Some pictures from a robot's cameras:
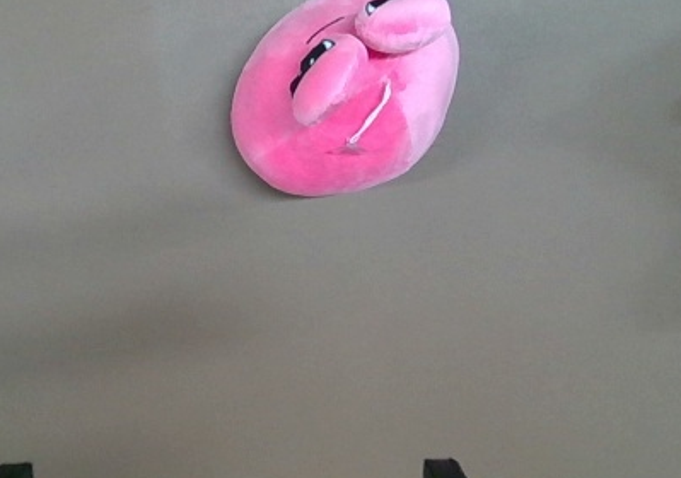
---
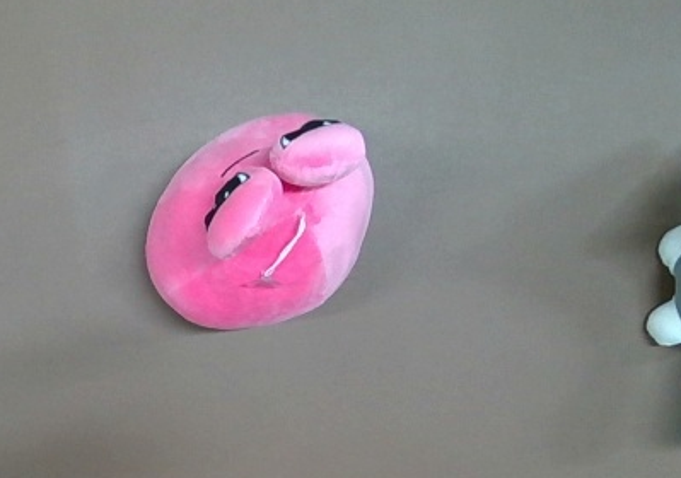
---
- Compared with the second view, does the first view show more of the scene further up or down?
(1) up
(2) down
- 2
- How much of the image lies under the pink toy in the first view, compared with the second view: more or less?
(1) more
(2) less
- 1
